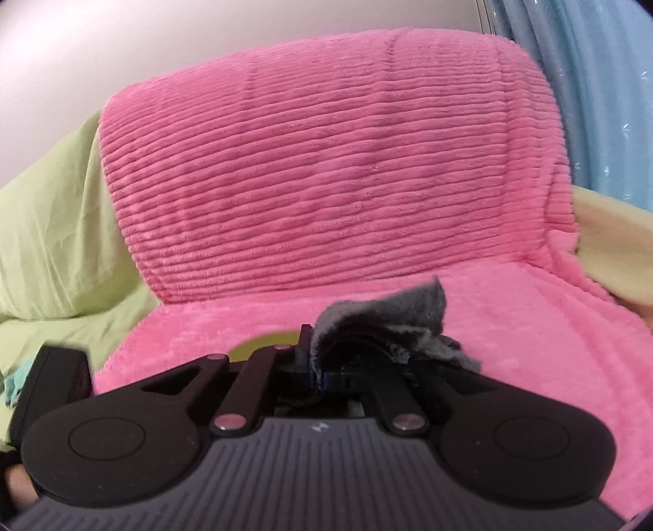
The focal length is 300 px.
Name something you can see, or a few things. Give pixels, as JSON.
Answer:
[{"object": "green lid", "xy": [265, 341]}, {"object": "grey cloth", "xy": [391, 322]}]

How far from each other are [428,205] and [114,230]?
1.977ft

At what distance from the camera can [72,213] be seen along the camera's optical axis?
515mm

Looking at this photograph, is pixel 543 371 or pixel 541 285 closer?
pixel 543 371

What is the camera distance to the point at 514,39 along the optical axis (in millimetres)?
482

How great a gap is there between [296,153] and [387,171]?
14.6 centimetres

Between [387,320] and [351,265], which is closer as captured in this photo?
[387,320]

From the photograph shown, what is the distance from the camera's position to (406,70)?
421mm

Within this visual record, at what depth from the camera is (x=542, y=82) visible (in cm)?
40.7

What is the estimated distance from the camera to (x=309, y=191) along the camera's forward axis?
0.46 metres

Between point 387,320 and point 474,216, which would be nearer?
point 387,320

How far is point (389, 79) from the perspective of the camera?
0.42m

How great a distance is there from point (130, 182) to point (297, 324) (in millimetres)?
389

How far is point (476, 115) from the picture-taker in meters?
0.43

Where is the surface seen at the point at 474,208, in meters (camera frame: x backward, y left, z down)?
(-0.480, -0.273, -0.091)

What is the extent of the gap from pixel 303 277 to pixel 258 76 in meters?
0.35

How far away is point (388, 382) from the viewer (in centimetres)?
7.2

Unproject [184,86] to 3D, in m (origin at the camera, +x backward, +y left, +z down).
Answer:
(-0.434, 0.239, -0.308)
